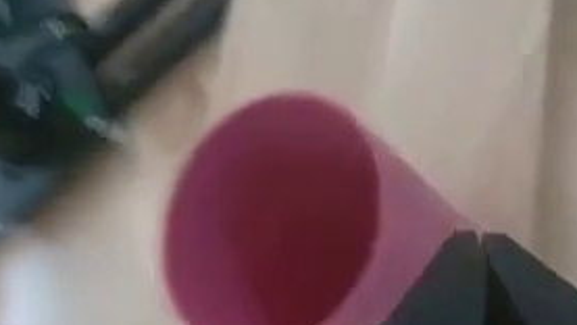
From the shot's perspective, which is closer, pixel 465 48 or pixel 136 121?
pixel 465 48

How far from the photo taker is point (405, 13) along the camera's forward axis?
35.4 cm

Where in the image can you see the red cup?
(286, 223)

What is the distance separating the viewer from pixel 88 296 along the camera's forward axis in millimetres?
482

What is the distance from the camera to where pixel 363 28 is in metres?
0.37

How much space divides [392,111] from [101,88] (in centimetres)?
25.6

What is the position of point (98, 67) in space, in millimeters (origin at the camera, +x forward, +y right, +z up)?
(532, -134, 69)

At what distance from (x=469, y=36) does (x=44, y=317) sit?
348 mm

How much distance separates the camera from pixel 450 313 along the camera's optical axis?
7.4 cm

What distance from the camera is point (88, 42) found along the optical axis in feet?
1.76

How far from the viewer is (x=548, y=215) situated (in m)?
0.32

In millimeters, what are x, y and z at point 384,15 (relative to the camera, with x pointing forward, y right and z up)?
(361, 52, 79)

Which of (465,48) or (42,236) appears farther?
(42,236)

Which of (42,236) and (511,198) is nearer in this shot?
(511,198)

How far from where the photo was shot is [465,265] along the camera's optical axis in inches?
3.49

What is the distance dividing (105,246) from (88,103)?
10.1 centimetres

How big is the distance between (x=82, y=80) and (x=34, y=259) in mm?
132

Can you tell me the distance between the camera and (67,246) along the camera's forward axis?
509 millimetres
